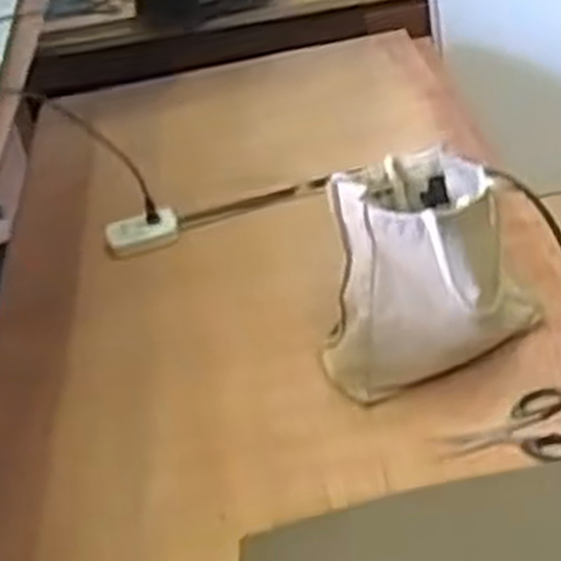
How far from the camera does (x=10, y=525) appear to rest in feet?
2.705

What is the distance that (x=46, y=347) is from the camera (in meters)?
1.035

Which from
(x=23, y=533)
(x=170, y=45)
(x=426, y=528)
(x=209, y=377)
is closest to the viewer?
(x=426, y=528)

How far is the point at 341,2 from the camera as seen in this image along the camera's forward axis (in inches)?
67.81

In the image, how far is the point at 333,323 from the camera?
99.1cm

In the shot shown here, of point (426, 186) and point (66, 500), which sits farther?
point (426, 186)

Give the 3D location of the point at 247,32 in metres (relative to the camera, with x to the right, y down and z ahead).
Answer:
(-0.055, -0.431, 1.723)

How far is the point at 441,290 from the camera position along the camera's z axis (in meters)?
0.824

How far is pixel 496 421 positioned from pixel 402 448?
8.8 centimetres

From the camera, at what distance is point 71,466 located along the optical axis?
0.889 meters

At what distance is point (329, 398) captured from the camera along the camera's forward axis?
893mm

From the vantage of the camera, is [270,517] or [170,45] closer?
[270,517]

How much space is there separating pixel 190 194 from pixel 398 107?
362 millimetres

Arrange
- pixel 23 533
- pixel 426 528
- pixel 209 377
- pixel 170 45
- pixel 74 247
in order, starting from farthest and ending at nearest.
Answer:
pixel 170 45, pixel 74 247, pixel 209 377, pixel 23 533, pixel 426 528

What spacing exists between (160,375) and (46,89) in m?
0.794

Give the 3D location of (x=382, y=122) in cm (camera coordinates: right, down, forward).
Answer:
(14.4, -22.1, 136.6)

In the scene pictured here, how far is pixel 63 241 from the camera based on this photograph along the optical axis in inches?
46.47

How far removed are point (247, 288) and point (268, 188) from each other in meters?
0.199

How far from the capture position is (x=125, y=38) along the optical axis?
5.493ft

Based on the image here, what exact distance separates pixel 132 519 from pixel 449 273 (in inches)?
13.35

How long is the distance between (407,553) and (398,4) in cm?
124.3

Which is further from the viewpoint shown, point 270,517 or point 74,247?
point 74,247

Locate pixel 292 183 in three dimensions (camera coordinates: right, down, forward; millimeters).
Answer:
(16, -123, 1249)
